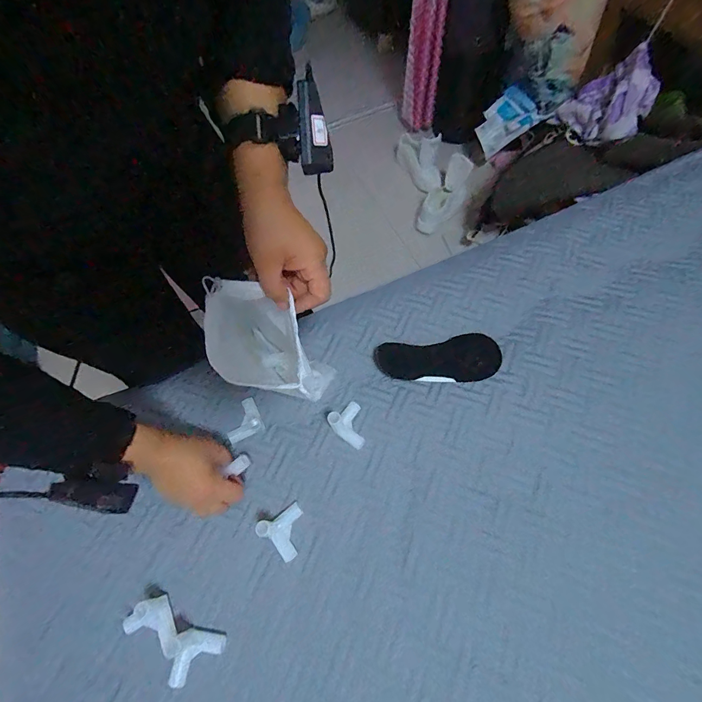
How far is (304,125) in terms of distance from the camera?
0.333m

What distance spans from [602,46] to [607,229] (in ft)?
2.701

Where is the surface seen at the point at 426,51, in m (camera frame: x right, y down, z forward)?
(0.278, -1.108, 1.400)

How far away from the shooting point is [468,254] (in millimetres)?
722

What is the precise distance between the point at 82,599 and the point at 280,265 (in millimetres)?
512

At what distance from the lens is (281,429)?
0.576 m

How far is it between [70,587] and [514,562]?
57.8 centimetres

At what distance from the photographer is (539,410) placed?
56.9 cm

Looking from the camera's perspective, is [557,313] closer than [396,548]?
No

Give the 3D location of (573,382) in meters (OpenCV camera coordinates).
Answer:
(0.342, 0.049, 0.582)

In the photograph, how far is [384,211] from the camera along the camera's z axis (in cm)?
152.3

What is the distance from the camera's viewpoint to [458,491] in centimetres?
52.2

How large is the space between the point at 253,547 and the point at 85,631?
0.736 ft

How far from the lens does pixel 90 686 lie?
1.474 feet

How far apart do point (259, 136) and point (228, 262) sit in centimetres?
33.1

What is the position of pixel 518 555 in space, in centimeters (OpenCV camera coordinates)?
(21.3, 26.0, 48.1)

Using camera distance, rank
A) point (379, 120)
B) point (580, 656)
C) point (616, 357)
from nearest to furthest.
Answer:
1. point (580, 656)
2. point (616, 357)
3. point (379, 120)

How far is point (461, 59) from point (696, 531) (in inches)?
63.33

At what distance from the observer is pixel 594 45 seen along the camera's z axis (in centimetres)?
113.5

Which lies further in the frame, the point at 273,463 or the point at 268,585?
the point at 273,463

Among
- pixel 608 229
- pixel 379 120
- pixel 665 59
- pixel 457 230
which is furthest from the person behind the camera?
pixel 379 120

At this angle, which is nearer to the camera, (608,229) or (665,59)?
(608,229)

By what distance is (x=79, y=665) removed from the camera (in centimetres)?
46.0
